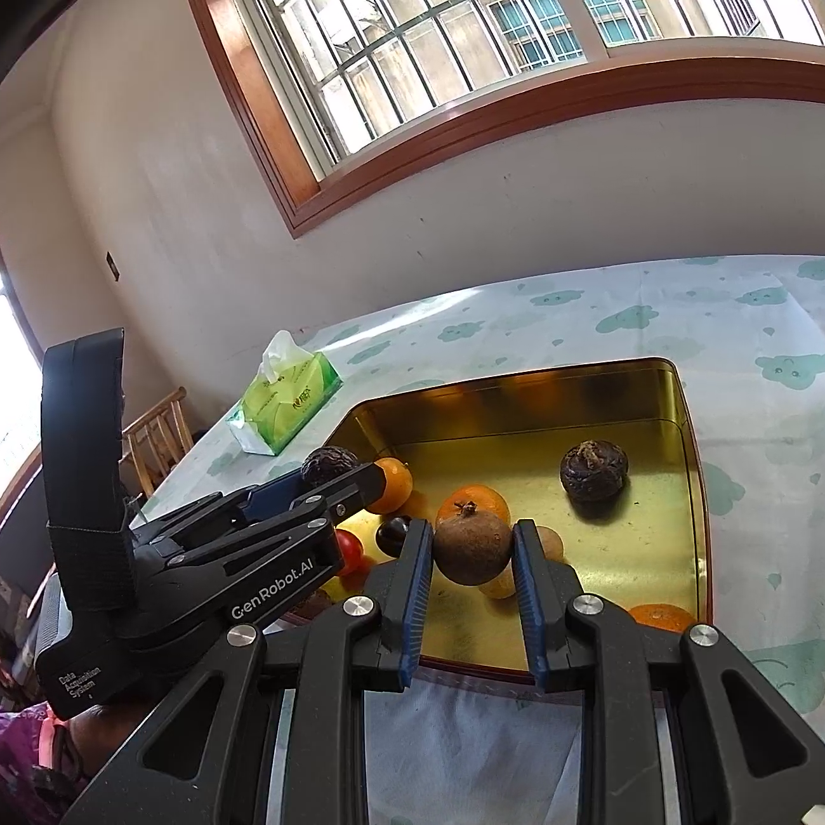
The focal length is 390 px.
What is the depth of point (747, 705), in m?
0.044
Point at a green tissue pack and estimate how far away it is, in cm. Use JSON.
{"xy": [285, 400], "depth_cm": 40.6}
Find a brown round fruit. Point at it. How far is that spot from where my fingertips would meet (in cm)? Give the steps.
Where the fingertips would meet: at (474, 539), depth ≈ 12.9 cm
Brown round fruit: at (473, 548), depth ≈ 11.0 cm
Ahead = object depth − fingertip depth = 11.0 − 12.9 = -1.9 cm
Right of the fingertips ≈ 0.0 cm
Down from the fingertips ≈ -0.3 cm
Total distance = √(ahead² + right² + down²) = √((-1.9)² + 0.0² + (-0.3)²) = 1.9 cm
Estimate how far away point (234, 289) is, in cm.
105.7
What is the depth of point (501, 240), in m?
0.623
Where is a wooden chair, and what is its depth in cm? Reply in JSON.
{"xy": [156, 439], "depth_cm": 105.4}
